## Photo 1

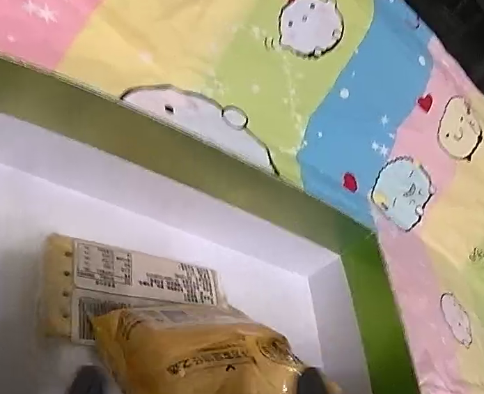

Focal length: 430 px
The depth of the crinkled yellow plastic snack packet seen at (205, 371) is 14.4 centimetres.
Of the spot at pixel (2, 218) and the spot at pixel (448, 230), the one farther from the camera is the spot at pixel (448, 230).
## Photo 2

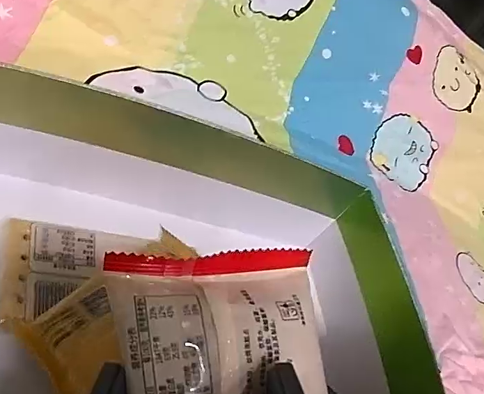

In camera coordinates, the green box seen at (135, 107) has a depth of 19.7 centimetres.
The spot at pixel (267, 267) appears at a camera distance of 14.0 centimetres.
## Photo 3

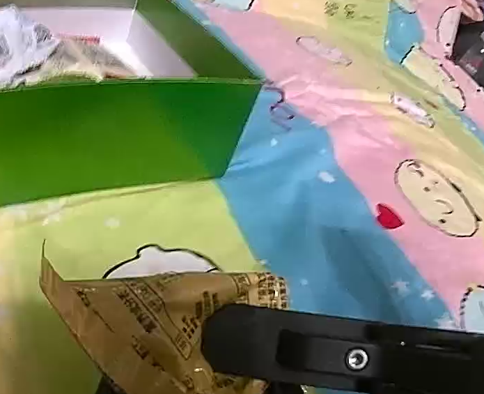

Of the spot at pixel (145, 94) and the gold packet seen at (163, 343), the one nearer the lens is the gold packet seen at (163, 343).
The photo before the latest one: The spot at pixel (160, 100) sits 34.1 centimetres from the camera.
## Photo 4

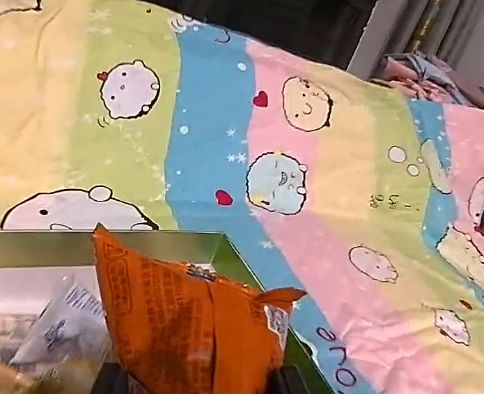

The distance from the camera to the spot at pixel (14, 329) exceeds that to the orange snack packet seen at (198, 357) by 15.0 centimetres.
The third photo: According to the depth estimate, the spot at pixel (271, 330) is 9.9 centimetres from the camera.
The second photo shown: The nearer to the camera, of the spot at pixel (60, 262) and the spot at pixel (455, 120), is the spot at pixel (60, 262).
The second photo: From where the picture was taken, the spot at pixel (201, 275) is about 12.9 centimetres away.
